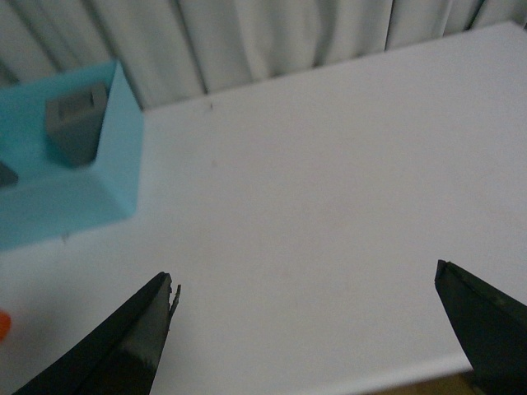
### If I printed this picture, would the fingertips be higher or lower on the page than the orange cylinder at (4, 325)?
higher

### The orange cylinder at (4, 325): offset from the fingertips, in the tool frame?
29.6 cm left, 23.0 cm down, 16.6 cm forward

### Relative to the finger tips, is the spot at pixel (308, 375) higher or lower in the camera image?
lower

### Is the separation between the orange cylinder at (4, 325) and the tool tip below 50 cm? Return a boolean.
true

